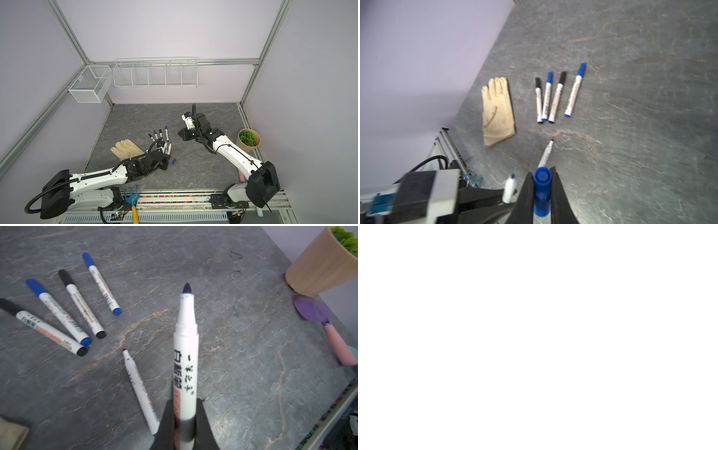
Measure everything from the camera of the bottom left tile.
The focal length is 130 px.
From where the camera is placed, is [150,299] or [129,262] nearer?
[150,299]

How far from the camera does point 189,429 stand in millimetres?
69

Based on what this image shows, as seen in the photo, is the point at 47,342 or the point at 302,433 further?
the point at 302,433

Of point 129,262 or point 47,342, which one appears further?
point 129,262

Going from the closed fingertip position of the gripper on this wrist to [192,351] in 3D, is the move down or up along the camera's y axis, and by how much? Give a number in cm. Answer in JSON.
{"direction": "up", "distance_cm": 4.4}

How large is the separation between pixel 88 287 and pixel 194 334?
25.4 cm

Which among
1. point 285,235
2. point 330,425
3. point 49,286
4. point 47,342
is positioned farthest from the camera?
point 285,235

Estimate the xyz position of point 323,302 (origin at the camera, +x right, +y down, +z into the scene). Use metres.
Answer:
(0.456, -0.100, 0.404)

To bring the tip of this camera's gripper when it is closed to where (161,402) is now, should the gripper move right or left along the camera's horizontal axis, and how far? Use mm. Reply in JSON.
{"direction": "left", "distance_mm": 30}

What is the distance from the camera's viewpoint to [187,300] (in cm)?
6.2

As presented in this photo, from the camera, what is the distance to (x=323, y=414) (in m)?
0.248

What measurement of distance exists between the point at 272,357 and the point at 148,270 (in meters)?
0.319

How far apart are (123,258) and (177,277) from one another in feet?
0.397

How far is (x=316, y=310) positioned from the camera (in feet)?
1.091

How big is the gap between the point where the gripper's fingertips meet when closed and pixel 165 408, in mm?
23

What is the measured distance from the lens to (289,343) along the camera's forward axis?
0.295 m

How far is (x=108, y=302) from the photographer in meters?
0.215

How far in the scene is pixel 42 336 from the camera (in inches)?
7.26

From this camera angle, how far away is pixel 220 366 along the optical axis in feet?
0.761

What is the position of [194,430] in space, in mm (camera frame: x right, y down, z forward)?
(7, 50, 71)

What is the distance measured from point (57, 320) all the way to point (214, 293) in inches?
11.76

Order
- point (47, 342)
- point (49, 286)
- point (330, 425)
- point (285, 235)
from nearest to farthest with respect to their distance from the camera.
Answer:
1. point (47, 342)
2. point (49, 286)
3. point (330, 425)
4. point (285, 235)

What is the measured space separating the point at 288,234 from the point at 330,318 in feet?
1.030

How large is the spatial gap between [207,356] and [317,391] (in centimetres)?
25.3

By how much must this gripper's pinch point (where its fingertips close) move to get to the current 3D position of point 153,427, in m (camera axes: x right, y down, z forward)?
(-0.035, 0.060, 0.070)

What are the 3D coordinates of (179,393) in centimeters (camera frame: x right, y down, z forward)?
(-0.1, 3.0, 6.9)

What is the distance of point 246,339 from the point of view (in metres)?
0.270
